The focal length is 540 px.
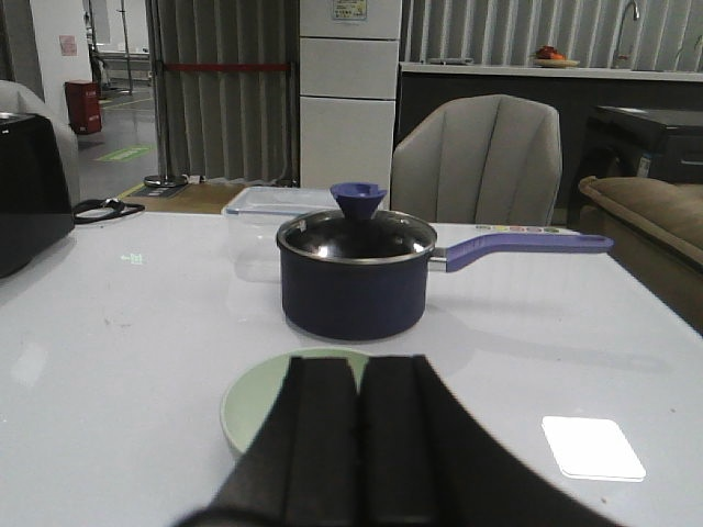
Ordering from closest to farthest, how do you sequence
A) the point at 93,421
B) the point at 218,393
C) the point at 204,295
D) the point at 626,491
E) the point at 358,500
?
the point at 358,500
the point at 626,491
the point at 93,421
the point at 218,393
the point at 204,295

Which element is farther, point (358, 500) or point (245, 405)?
point (245, 405)

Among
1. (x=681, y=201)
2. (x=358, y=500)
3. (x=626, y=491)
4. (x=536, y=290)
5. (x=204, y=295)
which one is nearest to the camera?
(x=358, y=500)

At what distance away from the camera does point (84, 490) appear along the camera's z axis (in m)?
0.363

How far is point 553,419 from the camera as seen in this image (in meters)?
0.454

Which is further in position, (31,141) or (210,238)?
(210,238)

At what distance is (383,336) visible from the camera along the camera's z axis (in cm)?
56.0

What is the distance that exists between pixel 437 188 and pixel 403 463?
1.607m

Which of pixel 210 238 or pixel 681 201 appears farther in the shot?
pixel 681 201

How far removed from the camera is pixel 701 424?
1.491ft

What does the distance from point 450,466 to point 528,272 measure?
2.342 feet

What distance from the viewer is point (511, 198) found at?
5.132ft

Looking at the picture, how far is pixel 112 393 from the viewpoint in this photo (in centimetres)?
46.3

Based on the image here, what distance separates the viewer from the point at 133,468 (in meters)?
0.384

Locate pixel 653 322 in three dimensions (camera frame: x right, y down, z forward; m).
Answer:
(0.351, 0.082, 0.628)

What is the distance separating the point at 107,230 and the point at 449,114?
1.090 metres

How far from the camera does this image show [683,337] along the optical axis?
0.597m

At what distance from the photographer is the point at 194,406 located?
0.450 meters

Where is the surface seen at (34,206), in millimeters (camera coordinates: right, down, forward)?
(-398, -56, 694)

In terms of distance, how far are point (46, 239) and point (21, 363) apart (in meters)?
0.274

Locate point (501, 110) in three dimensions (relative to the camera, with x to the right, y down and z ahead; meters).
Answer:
(0.451, -0.413, 1.595)

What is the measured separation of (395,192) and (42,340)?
3.991ft

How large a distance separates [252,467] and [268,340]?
48.2cm
